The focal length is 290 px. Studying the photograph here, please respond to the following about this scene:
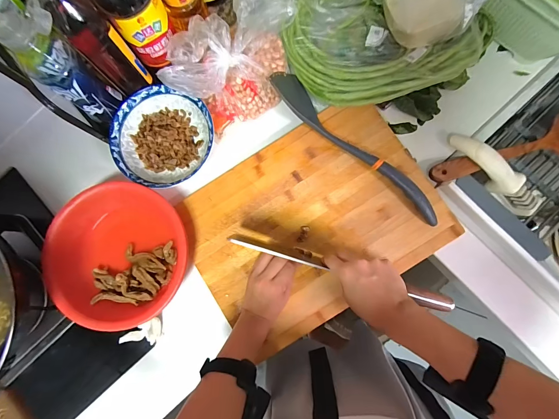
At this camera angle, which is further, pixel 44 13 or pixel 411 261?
pixel 411 261

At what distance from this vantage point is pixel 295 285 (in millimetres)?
488

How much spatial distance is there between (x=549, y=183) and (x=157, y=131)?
0.76 m

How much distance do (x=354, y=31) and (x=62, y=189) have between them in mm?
624

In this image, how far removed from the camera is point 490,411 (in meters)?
0.28

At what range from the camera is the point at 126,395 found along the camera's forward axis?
1.766 feet

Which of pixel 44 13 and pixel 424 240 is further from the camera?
pixel 424 240

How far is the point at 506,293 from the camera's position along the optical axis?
1.630 feet

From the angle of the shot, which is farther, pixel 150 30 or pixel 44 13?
pixel 150 30

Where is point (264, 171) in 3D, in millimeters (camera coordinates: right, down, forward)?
(-27, -66, 516)

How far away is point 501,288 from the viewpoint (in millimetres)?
498

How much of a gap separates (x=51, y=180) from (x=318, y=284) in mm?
557

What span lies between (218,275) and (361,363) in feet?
0.91

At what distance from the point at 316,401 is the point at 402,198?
0.34m

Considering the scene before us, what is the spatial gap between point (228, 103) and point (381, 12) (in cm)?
29.9

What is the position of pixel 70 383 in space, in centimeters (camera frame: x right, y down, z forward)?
(-36.6, 30.5, 48.4)

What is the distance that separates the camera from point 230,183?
20.32 inches

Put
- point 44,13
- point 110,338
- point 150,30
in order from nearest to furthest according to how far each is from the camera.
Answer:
1. point 44,13
2. point 150,30
3. point 110,338

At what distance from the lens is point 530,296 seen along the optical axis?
493 mm

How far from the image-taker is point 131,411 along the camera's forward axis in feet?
1.75

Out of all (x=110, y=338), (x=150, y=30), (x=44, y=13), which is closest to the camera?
(x=44, y=13)

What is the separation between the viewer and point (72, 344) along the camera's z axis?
49.2cm

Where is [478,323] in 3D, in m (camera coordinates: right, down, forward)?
(0.375, 0.216, 0.565)
